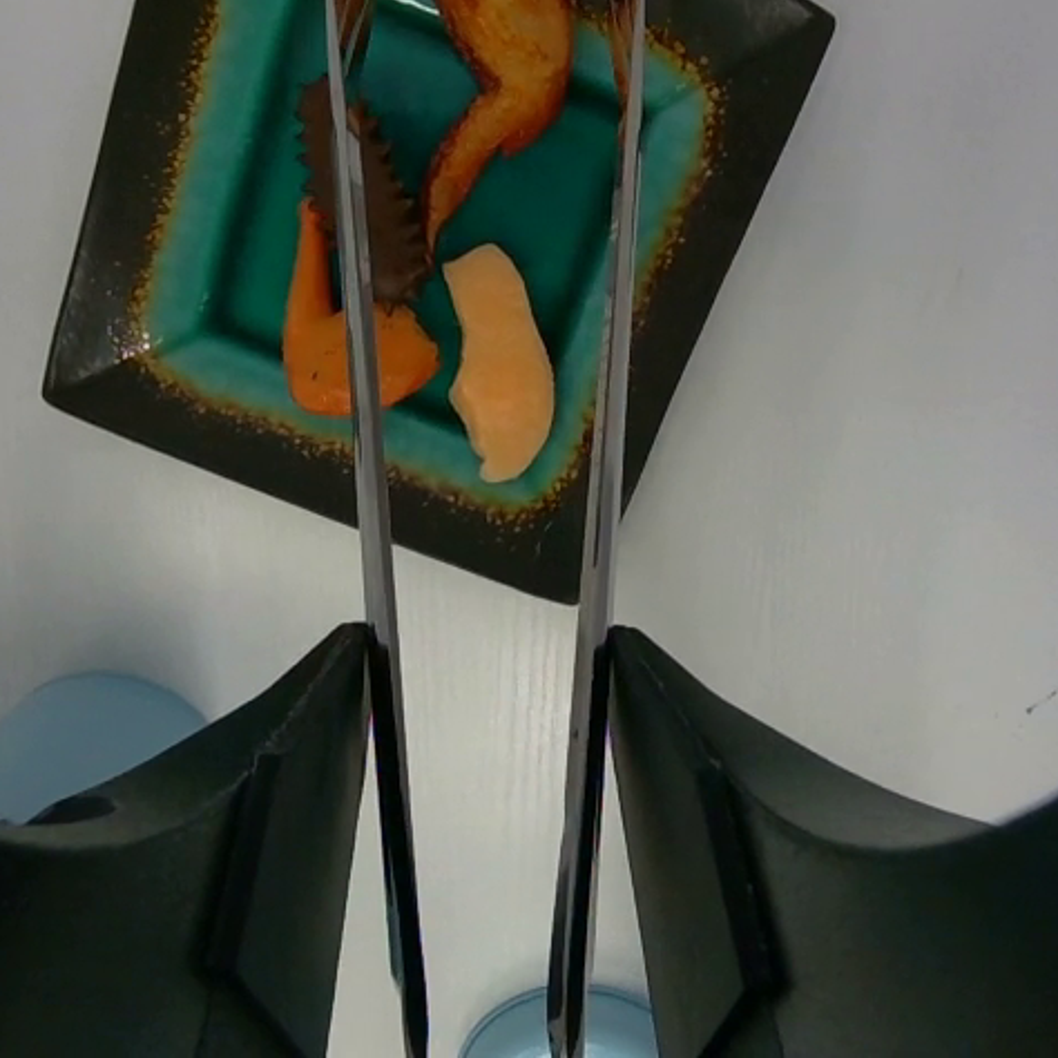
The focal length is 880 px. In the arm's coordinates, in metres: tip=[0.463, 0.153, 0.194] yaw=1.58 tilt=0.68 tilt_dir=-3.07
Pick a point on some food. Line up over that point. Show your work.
Food: pixel (501, 393)
Spot straight below the gripper: (518, 499)
Offset right in the image ≈ -0.005 m
Offset up in the image ≈ 0.037 m
Image right, in the arm's axes = (cos(yaw), sin(yaw)) = (cos(1.58), sin(1.58)) = (-0.009, 1.000)
Image up, in the arm's axes = (-sin(yaw), cos(yaw)) = (-1.000, -0.009)
Move = offset right × image right + offset up × image up = -0.005 × (-0.009, 1.000) + 0.037 × (-1.000, -0.009) = (-0.037, -0.005) m
Target = tip + move = (0.463, 0.153) + (-0.037, -0.005) = (0.426, 0.148) m
Distance to move = √((-0.037)² + (-0.005)²) = 0.037 m
Lined up already (within 0.02 m)? 0.037 ≥ 0.02, so no
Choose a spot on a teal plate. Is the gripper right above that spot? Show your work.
Teal plate: pixel (172, 304)
Spot straight below the gripper: (518, 499)
Offset right in the image ≈ -0.119 m
Offset up in the image ≈ 0.069 m
Image right, in the arm's axes = (cos(yaw), sin(yaw)) = (cos(1.58), sin(1.58)) = (-0.009, 1.000)
Image up, in the arm's axes = (-sin(yaw), cos(yaw)) = (-1.000, -0.009)
Move = offset right × image right + offset up × image up = -0.119 × (-0.009, 1.000) + 0.069 × (-1.000, -0.009) = (-0.068, -0.120) m
Target = tip + move = (0.463, 0.153) + (-0.068, -0.120) = (0.395, 0.033) m
Distance to move = √((-0.068)² + (-0.120)²) = 0.138 m
Lined up (within 0.02 m)? 0.138 ≥ 0.02, so no
